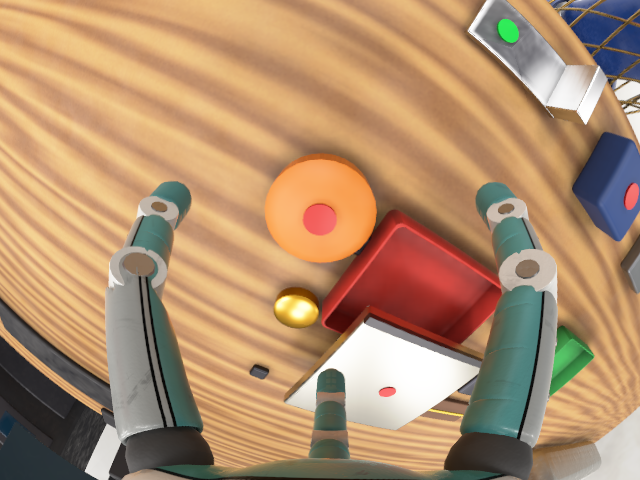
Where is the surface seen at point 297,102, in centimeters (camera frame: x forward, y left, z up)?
(20.9, 1.8, 11.0)

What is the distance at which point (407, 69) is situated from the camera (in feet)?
0.628

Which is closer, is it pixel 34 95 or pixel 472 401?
pixel 472 401

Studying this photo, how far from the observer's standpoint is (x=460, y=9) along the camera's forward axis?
16.0cm

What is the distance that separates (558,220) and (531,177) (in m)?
0.074

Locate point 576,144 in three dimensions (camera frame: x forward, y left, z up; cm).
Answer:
(20.1, -27.1, 10.1)

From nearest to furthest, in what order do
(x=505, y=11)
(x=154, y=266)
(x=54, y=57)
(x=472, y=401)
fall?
1. (x=472, y=401)
2. (x=154, y=266)
3. (x=505, y=11)
4. (x=54, y=57)

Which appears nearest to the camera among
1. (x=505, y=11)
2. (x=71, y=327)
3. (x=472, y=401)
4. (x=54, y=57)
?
(x=472, y=401)

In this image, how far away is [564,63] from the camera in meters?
0.159

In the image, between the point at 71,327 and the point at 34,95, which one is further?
the point at 71,327

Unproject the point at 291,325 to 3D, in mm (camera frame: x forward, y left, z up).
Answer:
(298, 31, -93)

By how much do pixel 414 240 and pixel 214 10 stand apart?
27.5cm

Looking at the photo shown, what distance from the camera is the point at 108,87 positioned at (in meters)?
0.196

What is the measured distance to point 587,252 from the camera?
259mm

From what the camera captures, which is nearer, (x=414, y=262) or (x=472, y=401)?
(x=472, y=401)

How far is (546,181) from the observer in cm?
22.4

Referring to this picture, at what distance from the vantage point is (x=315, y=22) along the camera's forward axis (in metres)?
0.177

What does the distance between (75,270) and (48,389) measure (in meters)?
1.056

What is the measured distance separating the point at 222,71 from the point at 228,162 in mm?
80

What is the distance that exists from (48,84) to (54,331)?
0.495 m

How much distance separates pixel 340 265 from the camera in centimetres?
27.8

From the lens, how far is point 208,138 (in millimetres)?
224

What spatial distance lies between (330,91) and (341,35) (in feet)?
0.159
